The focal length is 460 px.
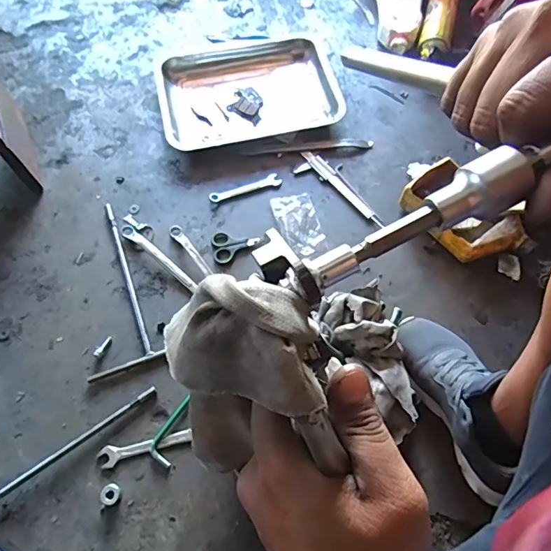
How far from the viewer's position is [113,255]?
80.3cm

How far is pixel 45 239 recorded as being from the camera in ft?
2.685

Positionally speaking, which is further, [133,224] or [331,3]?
[331,3]

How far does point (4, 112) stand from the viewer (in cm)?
84.0

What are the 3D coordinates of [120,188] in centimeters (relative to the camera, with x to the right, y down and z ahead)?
(-28.8, -16.2, 86.3)

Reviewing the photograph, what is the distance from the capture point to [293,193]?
86.2 cm

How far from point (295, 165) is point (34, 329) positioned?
53.5cm

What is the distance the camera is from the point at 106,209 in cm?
83.7

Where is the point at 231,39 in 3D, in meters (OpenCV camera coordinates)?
(-0.098, -0.526, 1.037)

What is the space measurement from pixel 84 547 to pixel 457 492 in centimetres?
50.6

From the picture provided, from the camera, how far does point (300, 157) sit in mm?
893

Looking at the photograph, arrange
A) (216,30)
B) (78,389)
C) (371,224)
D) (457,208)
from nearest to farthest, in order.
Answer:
(457,208)
(78,389)
(371,224)
(216,30)

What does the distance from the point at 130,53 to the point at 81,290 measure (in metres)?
0.566

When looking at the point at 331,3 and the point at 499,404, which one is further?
the point at 331,3

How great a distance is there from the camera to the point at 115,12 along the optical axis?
42.71 inches

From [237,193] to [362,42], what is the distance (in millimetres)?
504

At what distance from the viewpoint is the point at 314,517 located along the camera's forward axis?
0.625 ft

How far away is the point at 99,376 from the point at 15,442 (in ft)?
0.468

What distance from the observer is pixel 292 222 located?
2.726ft

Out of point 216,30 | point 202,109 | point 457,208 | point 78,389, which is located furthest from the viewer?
point 216,30

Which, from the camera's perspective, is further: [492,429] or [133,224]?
[133,224]

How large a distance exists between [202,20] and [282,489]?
112.4 centimetres

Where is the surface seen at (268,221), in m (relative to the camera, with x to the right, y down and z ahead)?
(-0.013, -0.096, 0.832)
